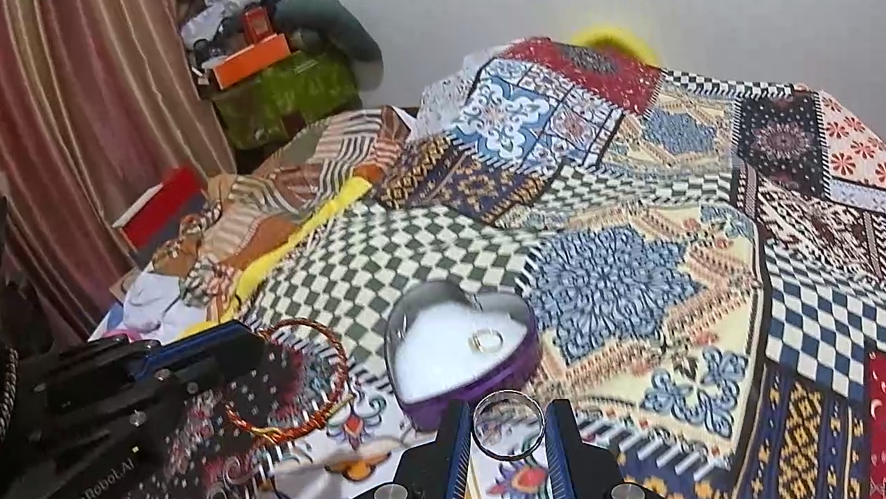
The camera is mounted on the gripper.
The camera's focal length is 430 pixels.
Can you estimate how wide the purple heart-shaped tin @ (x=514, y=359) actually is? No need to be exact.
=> About 10 cm.
